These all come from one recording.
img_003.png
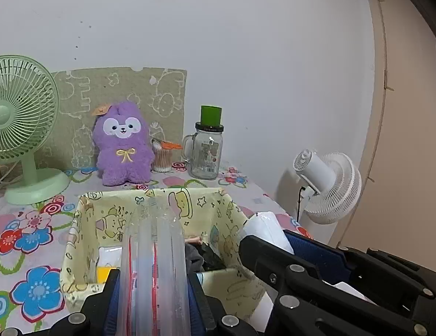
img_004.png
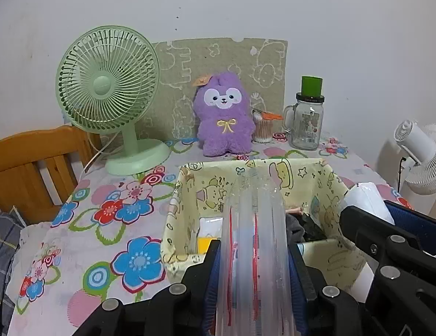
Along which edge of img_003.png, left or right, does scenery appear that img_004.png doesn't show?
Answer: right
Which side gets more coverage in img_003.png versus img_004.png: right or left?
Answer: right
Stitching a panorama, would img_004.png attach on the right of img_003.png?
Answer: no
